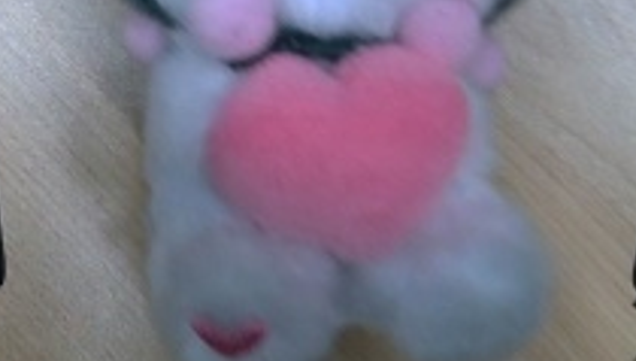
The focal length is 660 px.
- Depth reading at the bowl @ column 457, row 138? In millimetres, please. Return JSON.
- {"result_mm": null}
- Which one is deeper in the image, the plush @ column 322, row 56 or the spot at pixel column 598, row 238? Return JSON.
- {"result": "spot at pixel column 598, row 238"}
